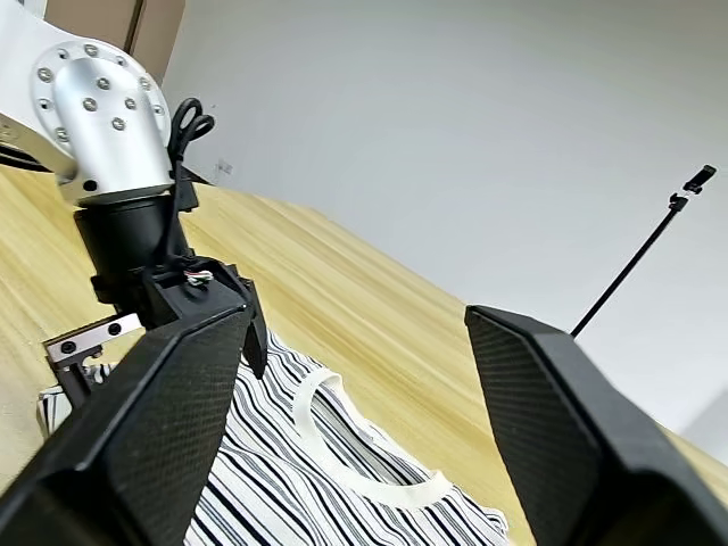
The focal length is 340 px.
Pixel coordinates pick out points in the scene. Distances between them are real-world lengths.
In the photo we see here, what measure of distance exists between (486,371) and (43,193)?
1.788 feet

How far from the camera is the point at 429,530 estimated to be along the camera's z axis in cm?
24.8

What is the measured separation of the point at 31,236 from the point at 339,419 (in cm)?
34.8

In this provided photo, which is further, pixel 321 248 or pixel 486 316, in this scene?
pixel 321 248

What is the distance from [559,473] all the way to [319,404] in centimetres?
26.9

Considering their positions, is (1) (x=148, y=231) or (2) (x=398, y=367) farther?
(2) (x=398, y=367)

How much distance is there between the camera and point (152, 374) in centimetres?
6.1

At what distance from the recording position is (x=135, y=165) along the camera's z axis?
0.610 feet

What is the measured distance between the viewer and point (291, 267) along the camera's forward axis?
1.871ft

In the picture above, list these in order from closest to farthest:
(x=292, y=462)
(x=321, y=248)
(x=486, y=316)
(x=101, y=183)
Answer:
(x=486, y=316), (x=101, y=183), (x=292, y=462), (x=321, y=248)

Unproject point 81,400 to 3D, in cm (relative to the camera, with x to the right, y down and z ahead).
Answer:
(-14.5, 5.5, 17.8)

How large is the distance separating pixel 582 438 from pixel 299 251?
0.630m

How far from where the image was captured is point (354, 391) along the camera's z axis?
351 millimetres

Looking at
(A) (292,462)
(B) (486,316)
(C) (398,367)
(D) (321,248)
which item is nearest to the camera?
(B) (486,316)

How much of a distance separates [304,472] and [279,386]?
0.084 metres

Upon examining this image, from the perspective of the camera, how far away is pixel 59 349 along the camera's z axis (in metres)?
0.170

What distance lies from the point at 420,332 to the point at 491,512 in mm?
309

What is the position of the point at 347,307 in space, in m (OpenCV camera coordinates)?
(-0.024, 0.022, 0.531)

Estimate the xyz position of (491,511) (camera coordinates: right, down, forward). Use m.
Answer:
(0.109, 0.184, 0.291)

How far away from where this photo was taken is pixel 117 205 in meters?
0.185

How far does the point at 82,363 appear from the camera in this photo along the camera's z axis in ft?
0.589

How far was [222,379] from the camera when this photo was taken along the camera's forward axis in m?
0.087
